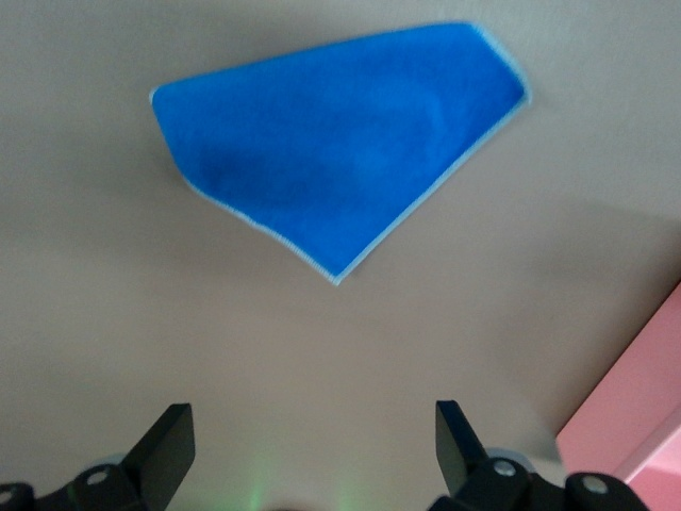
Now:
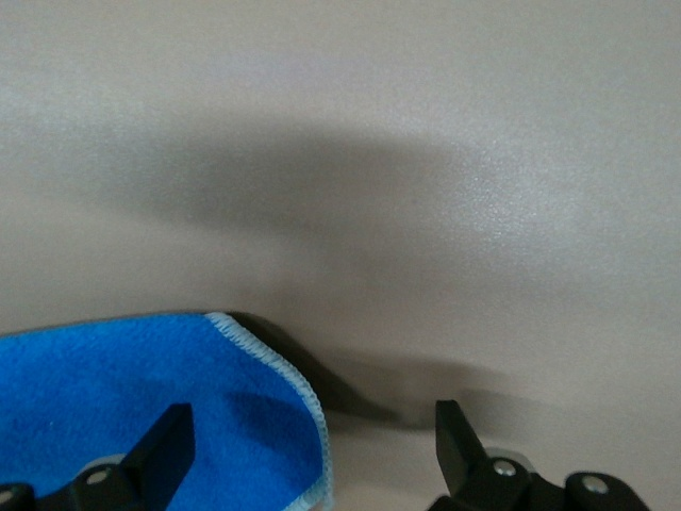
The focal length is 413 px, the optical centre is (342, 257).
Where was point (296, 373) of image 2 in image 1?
[510, 54]
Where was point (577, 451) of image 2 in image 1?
[639, 98]
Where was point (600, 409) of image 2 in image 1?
[657, 73]
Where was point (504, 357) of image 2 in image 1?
[616, 45]
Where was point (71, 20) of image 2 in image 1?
out of view
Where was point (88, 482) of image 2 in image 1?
on the gripper
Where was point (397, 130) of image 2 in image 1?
out of view
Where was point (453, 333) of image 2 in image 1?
[593, 31]
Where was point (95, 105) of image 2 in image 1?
out of view
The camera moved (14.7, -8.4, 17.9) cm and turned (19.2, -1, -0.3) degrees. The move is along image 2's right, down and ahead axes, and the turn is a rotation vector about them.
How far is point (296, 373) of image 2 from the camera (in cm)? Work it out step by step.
Match in image 1: (510, 54)
Lens distortion: small
Corrected for the turn = (510, 54) rotated by (-19.2, 1, 0.3) degrees = (503, 206)
Disparity in x = 503 - 296 = 207 px
Pixels from centre = 503 - 342 = 161 px
Depth = (focal length * move right - pixels from centre * move ahead) / disparity = (413 * 14.7 - 161 * 17.9) / 207 = (6071.1 - 2881.9) / 207 = 3189.2 / 207 = 15.4 cm
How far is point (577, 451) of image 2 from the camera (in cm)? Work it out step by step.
Match in image 1: (639, 98)
Lens distortion: small
Corrected for the turn = (639, 98) rotated by (-19.2, 1, 0.3) degrees = (630, 244)
Disparity in y = 244 - 451 = -207 px
Pixels from centre = 244 - 257 = -13 px
Depth = (focal length * move down - pixels from centre * move ahead) / disparity = (413 * (-8.4) - (-13) * 17.9) / (-207) = (-3469.2 - (-232.7)) / (-207) = -3236.5 / (-207) = 15.6 cm
